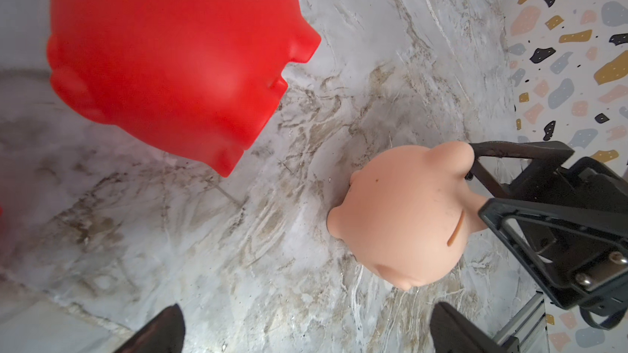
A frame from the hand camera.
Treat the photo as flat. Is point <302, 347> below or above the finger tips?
In the photo, point <302, 347> is below the finger tips.
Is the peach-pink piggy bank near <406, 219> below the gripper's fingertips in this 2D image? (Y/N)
N.
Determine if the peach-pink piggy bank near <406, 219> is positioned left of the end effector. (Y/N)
N.
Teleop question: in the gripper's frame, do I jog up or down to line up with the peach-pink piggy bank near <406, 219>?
Move the gripper down.
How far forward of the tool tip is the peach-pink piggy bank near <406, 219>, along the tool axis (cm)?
8.5cm or so.
